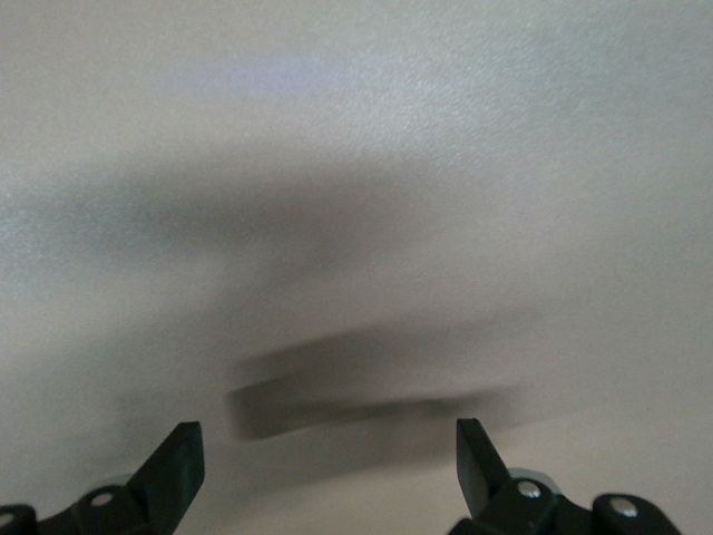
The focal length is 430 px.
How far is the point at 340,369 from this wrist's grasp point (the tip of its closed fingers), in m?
0.03

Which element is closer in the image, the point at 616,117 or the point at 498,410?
the point at 616,117

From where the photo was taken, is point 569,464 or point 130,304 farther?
point 569,464

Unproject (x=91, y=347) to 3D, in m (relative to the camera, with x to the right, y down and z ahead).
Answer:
(-0.092, 0.027, 0.147)

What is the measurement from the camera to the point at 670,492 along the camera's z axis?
0.561 ft

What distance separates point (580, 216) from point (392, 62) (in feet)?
0.26

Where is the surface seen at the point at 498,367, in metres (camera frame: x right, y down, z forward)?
(0.050, 0.035, 0.154)

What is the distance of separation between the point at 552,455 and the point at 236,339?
0.13 meters

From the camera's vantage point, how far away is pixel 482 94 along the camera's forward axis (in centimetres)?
13.1

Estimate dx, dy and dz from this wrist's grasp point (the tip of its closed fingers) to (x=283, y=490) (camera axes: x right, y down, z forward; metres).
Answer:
(-0.018, 0.025, 0.001)

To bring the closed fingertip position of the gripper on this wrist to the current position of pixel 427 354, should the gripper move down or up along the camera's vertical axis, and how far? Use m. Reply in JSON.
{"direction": "up", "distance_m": 0.030}

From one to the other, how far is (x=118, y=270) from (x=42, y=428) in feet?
0.23

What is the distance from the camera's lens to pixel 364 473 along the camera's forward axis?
0.16 metres

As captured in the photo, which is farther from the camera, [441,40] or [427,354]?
[427,354]

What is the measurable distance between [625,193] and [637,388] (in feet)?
0.24

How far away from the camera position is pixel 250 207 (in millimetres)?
137

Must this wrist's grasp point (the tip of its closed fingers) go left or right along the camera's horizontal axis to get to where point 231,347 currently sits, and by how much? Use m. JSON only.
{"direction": "left", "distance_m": 0.033}

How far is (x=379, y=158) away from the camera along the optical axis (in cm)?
13.5

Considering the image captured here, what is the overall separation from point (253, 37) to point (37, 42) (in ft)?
0.20

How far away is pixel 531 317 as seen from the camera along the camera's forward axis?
0.15m

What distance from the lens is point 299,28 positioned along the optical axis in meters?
0.12

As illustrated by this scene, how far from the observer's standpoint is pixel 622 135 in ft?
0.44

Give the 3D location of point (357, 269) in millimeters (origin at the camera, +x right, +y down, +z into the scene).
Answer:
(-1, 0, 143)

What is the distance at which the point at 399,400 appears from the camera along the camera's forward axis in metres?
0.16
